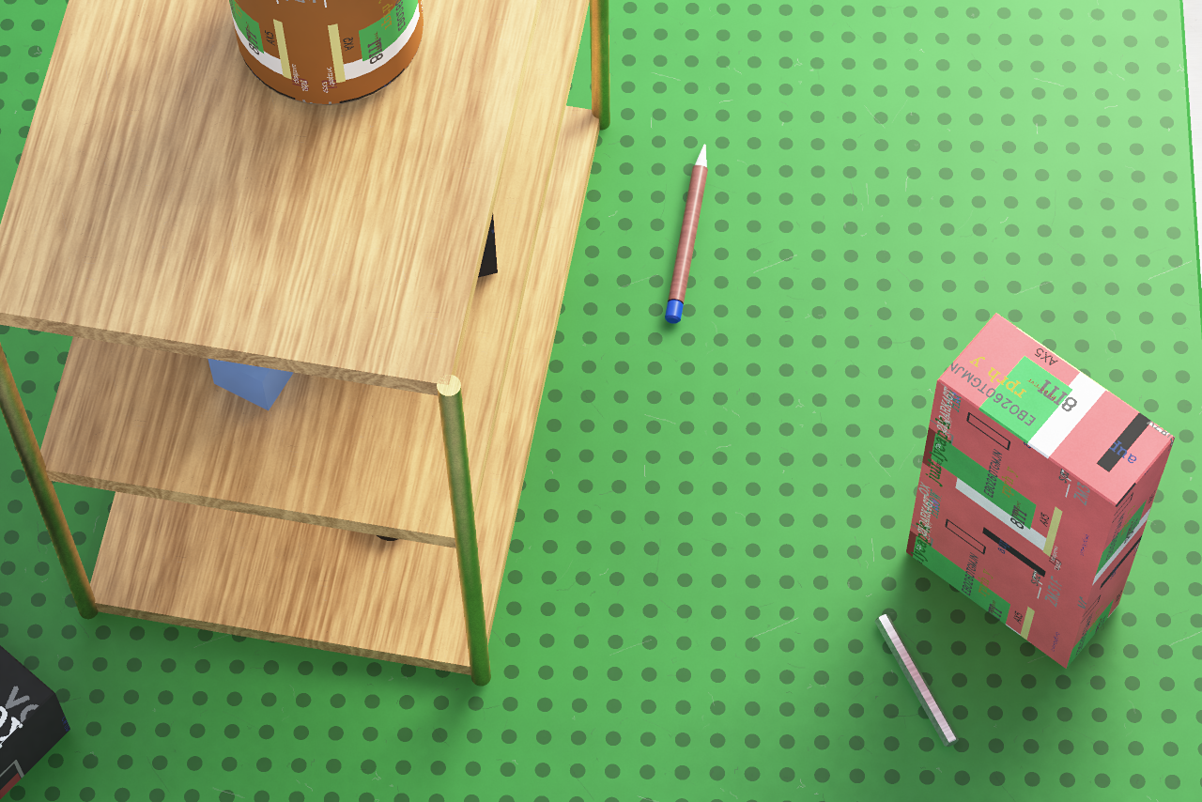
Operator: Is the box near (x=1034, y=489) out past 10 feet from the camera? Yes or no?
Robot: No.
Operator: Estimate how far from the lens the pen near (x=686, y=239) is.
Robot: About 5.2 feet.
Operator: So how far away from us is the surface at (x=377, y=192) in this picture?
Robot: About 4.2 feet.
Operator: Farther one, the surface at (x=371, y=301) or the surface at (x=602, y=96)?
Robot: The surface at (x=602, y=96).
Operator: Let me check the distance from the box near (x=1034, y=489) to the surface at (x=74, y=426).
Robot: About 1.3 feet.
